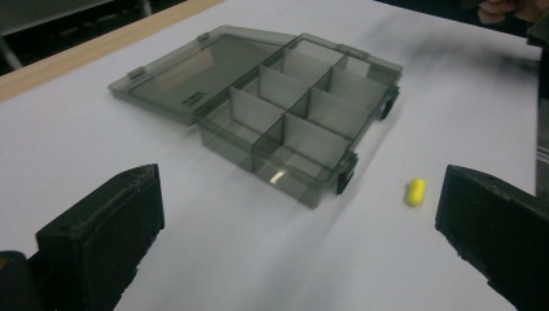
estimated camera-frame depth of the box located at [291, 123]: 10 inches
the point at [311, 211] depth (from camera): 9 inches
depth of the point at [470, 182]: 3 inches
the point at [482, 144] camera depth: 12 inches
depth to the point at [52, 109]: 12 inches
